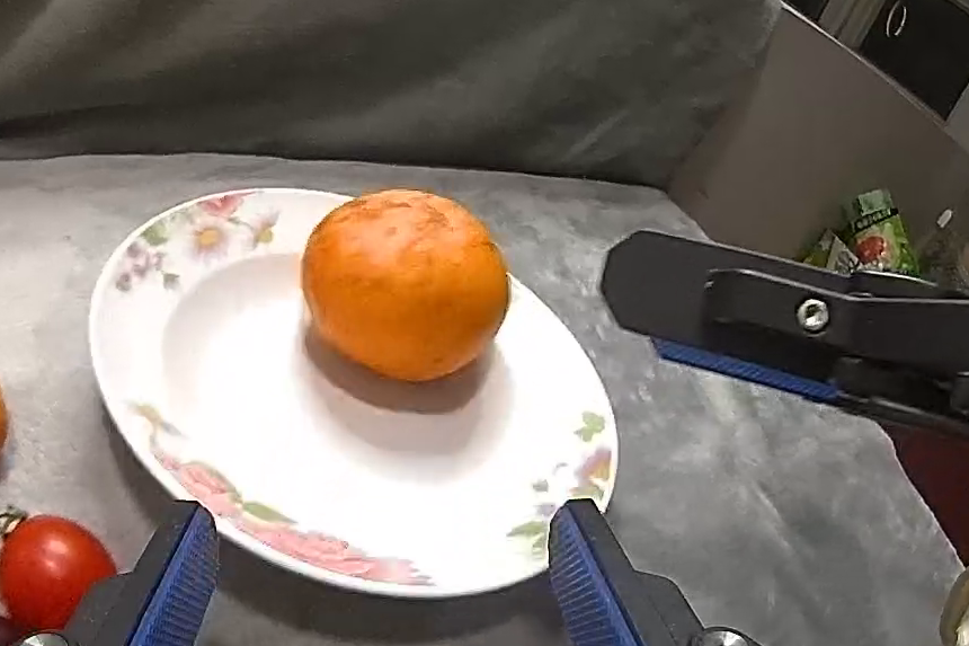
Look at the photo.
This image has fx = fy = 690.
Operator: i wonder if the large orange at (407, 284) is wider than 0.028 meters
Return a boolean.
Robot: True
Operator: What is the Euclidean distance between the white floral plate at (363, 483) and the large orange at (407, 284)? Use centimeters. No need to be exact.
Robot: I'd say 6 centimeters.
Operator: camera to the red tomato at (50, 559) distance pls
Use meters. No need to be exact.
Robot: Close to 0.14 meters.
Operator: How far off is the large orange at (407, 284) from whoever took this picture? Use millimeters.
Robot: About 212 millimeters.
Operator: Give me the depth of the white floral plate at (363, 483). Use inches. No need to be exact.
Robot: I'd estimate 9 inches.
